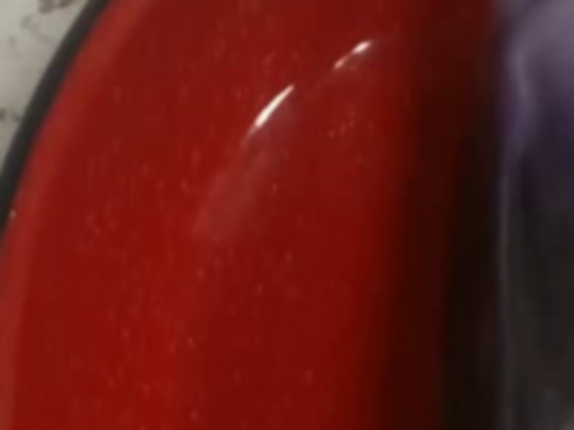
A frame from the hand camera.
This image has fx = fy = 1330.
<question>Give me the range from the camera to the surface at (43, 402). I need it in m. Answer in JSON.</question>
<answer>{"value_m": 0.200}</answer>
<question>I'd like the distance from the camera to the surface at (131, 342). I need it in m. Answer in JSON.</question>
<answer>{"value_m": 0.220}</answer>
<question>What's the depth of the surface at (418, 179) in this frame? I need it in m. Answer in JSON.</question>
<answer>{"value_m": 0.244}</answer>
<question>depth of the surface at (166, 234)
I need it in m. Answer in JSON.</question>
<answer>{"value_m": 0.228}</answer>
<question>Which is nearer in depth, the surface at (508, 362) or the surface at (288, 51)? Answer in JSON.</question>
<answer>{"value": "surface at (508, 362)"}</answer>
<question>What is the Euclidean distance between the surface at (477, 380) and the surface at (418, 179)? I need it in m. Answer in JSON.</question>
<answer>{"value_m": 0.054}</answer>
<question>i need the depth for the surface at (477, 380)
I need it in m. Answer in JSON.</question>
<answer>{"value_m": 0.200}</answer>
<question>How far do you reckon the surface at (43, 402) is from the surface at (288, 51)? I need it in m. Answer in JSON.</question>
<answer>{"value_m": 0.082}</answer>
